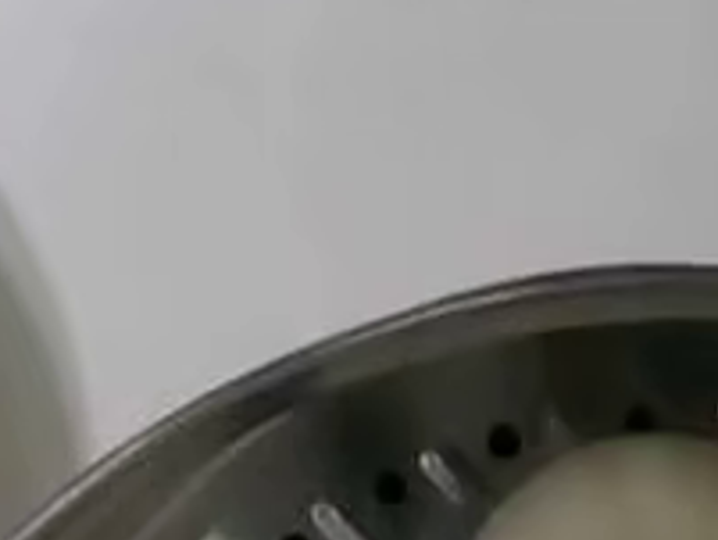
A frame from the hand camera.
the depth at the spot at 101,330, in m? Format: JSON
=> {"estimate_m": 0.403}
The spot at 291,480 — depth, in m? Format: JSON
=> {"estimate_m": 0.235}
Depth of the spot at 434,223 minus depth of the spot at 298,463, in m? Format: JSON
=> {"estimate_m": 0.153}
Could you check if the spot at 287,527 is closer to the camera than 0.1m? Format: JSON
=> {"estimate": false}
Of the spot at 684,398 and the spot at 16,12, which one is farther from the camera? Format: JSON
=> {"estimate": "spot at 16,12"}
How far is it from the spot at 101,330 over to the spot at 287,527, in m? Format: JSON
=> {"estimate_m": 0.180}
